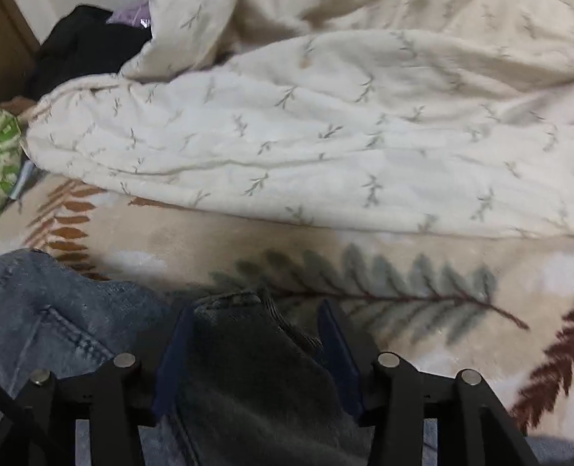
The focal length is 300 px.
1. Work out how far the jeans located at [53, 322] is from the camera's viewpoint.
10.9 centimetres
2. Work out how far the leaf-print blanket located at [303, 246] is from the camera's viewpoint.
15.9 centimetres
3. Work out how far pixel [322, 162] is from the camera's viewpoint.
16.6 centimetres
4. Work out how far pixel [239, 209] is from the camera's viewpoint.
17.3 centimetres
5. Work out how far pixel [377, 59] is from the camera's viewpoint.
17.9 centimetres
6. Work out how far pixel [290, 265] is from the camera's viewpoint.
15.4 centimetres
